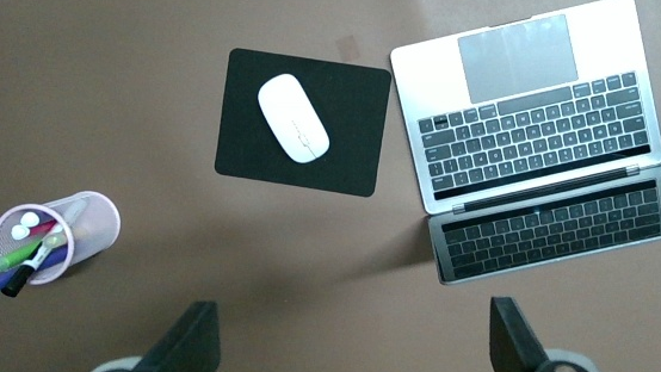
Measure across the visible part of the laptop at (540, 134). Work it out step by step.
True size: about 30.2 cm
Opposite edges: (414, 160), (655, 112)
Size in the image = sqrt((655 - 414)^2 + (160 - 112)^2) = 246 px
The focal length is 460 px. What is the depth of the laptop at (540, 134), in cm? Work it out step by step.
Distance = focal length * true size / size in the image = 460 * 30.2 / 246 = 56.5 cm
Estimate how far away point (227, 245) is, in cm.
59.5
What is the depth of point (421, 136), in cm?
57.2
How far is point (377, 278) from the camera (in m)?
0.592
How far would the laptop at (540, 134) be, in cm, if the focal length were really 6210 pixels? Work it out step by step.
Distance = focal length * true size / size in the image = 6210 * 30.2 / 246 = 762.4 cm
